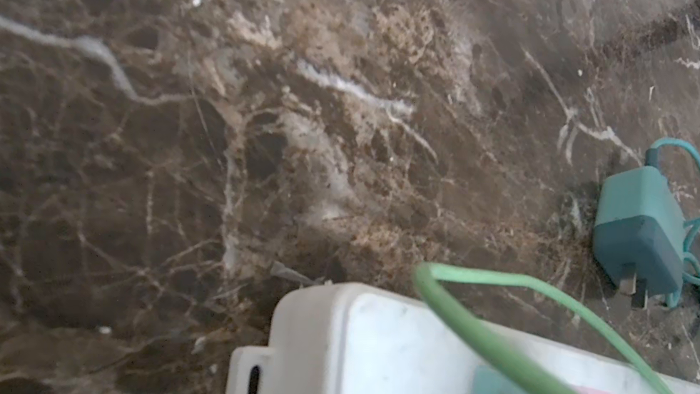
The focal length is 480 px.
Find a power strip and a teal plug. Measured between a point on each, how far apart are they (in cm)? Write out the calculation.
Power strip: pixel (366, 389), depth: about 9.8 cm
Teal plug: pixel (638, 231), depth: about 21.5 cm
Difference in the image plane: about 13.7 cm
Depth difference = 21.5 - 9.8 = 11.7 cm
Total distance = sqrt(difference in the image plane^2 + depth difference^2) = sqrt(13.7^2 + 11.7^2) = 18.0 cm
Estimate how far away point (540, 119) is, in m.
0.219
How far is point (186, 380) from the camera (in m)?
0.106
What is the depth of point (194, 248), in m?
0.111
